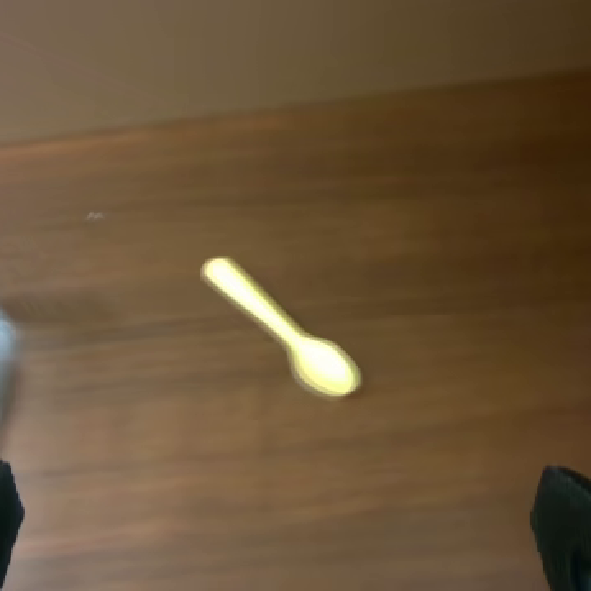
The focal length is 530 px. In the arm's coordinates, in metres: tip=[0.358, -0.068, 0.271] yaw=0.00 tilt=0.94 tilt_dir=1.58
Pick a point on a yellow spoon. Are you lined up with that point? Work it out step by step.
Yellow spoon: pixel (324, 368)
Where the gripper would land if lowered vertically: (275, 562)
Gap right in the image ~ 0.035 m
Gap up in the image ~ 0.131 m
Image right, in the arm's axes = (cos(yaw), sin(yaw)) = (cos(0.00), sin(0.00)) = (1.000, 0.000)
Image up, in the arm's axes = (-sin(yaw), cos(yaw)) = (0.000, 1.000)
Move = gap right * image right + gap up * image up = 0.035 * (1.000, 0.000) + 0.131 * (0.000, 1.000) = (0.035, 0.131) m
New position = tip + move = (0.358, -0.068) + (0.035, 0.131) = (0.393, 0.063) m
Length of the move = sqrt(0.035**2 + 0.131**2) = 0.136 m
Lined up (within 0.02 m)? 0.136 >= 0.02, so no
